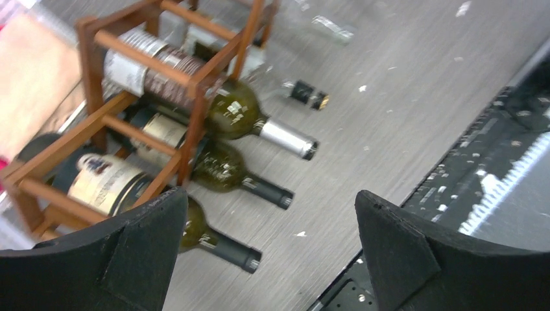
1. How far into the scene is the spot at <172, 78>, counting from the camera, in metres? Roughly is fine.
0.26 m
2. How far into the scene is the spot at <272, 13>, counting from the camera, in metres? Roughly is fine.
0.36 m
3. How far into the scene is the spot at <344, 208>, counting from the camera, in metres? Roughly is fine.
0.50 m
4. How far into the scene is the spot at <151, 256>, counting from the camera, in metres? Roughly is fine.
0.11 m
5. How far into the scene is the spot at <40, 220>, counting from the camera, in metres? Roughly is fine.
0.32 m
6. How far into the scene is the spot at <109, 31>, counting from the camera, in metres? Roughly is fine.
0.27 m
